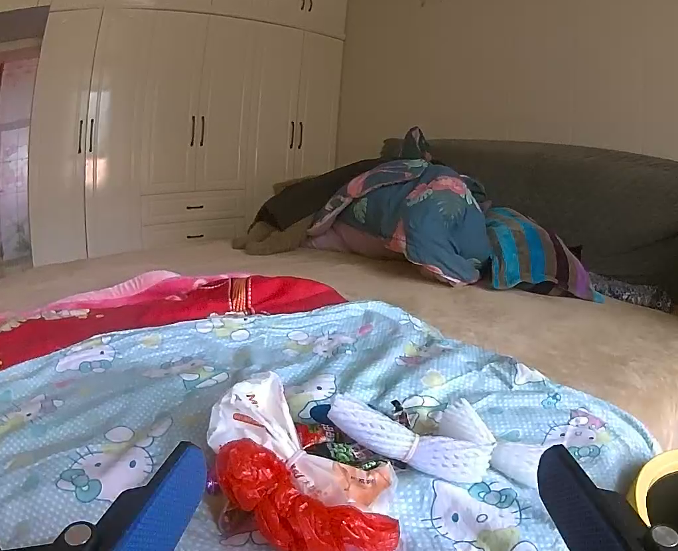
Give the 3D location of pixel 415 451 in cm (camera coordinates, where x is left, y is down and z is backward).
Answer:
(-6.5, 15.0, -32.4)

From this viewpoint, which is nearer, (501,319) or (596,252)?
(501,319)

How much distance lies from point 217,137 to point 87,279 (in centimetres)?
189.4

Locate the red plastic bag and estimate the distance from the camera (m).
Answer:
(304, 507), 0.234 m

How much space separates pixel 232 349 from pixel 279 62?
295.4 centimetres

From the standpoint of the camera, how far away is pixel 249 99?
2851mm

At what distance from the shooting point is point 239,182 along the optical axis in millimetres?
2956

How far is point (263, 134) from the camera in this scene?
2993 mm

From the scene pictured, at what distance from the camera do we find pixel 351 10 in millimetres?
3082

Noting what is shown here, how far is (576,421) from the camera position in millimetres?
420

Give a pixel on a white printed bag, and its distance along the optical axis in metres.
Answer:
(271, 424), 0.316 metres

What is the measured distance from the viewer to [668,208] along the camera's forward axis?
124.8 cm

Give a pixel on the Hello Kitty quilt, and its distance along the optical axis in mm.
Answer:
[46,404], 399 mm

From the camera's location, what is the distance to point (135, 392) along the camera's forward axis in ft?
1.498

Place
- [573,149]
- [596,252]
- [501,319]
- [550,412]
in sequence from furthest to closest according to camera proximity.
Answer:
[573,149] → [596,252] → [501,319] → [550,412]

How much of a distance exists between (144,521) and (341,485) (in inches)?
8.90

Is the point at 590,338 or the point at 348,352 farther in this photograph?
the point at 590,338

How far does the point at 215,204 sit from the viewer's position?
2.894m

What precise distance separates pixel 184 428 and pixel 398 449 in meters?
0.218

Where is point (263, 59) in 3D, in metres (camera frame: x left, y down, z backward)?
(0.609, -1.704, -2.839)
